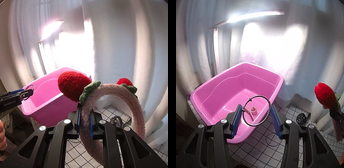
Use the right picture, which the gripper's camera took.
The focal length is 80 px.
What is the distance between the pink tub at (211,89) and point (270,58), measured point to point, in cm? approx. 33.9 centimetres
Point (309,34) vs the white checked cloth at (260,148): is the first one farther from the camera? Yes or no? no
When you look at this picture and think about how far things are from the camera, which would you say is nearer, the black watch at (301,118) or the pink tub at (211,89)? the pink tub
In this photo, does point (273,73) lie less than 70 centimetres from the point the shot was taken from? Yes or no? yes
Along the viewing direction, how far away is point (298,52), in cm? approx. 26.5 centimetres
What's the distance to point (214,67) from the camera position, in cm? approx. 51.8 centimetres
